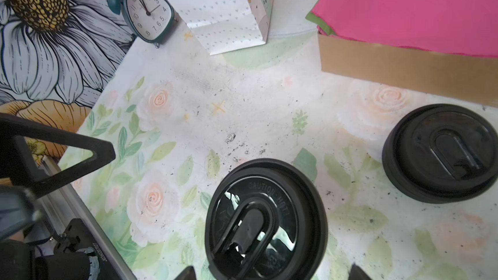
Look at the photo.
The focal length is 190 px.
- After a top-bottom mirror of this image, would the part of the bright pink napkin located at [476, 19] sit in the right or left half?
- right
- Where would you grab the bright pink napkin located at [476, 19], its right or left side, to pull it in toward the middle of the image?
- left
